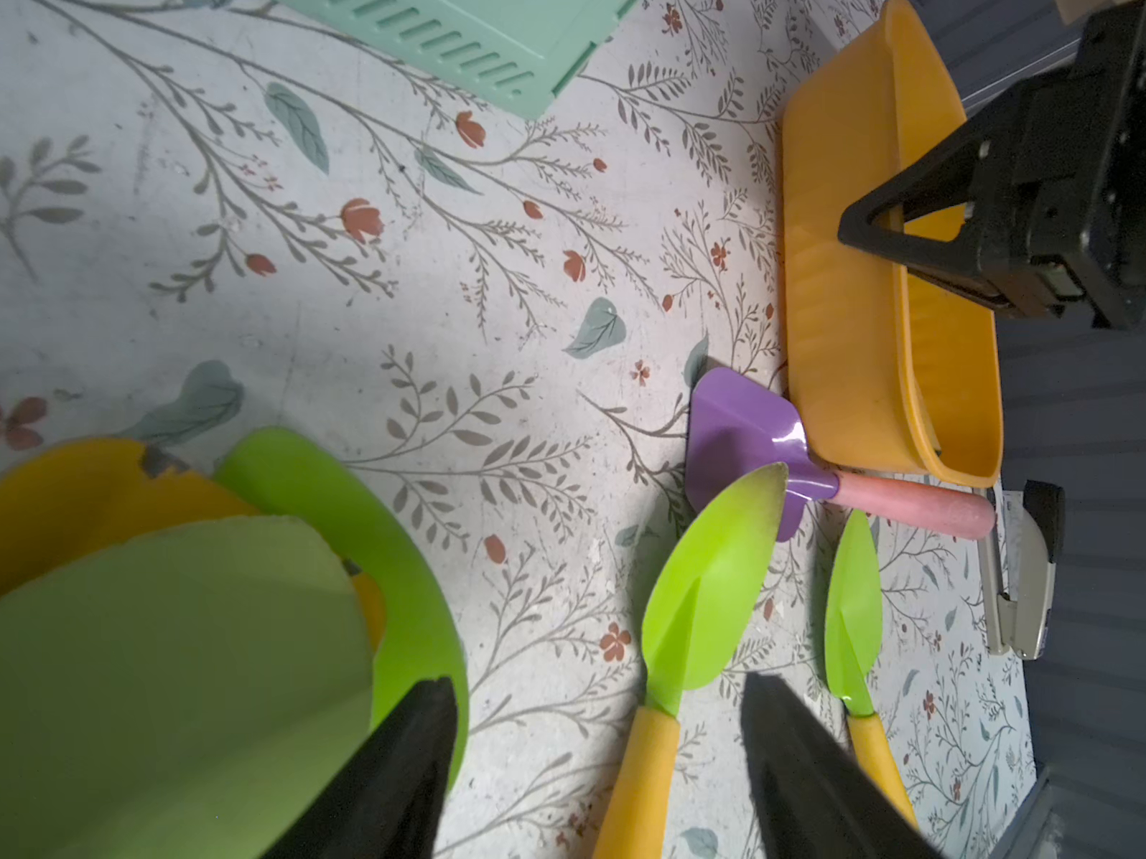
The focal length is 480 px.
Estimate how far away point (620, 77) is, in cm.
21.4
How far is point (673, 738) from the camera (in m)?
0.179
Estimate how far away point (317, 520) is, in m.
0.109
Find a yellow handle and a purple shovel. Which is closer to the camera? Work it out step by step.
Yellow handle: at (633, 824), depth ≈ 15.8 cm
Purple shovel: at (744, 423), depth ≈ 23.7 cm
Comparison: 15.8 < 23.7
Closer to the camera: yellow handle
